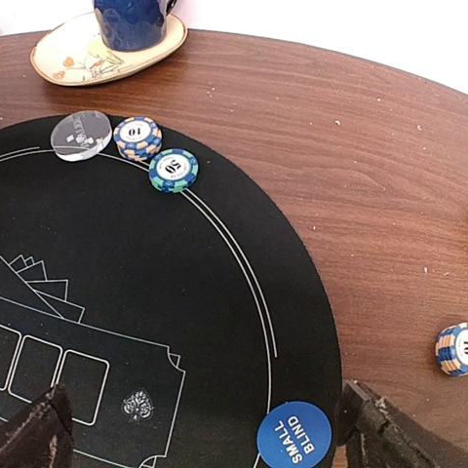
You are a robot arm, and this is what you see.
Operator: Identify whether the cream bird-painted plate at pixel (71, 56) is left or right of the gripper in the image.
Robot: Left
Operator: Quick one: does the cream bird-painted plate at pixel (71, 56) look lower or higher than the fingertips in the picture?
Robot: Higher
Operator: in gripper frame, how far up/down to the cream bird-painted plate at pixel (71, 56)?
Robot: 14.9 centimeters up
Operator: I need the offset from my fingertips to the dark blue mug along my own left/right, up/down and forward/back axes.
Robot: 8.2 centimeters to the left; 17.4 centimeters up; 32.1 centimeters forward
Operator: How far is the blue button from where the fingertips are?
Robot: Roughly 12.3 centimeters
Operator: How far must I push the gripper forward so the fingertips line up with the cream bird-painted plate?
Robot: Roughly 35.9 centimeters
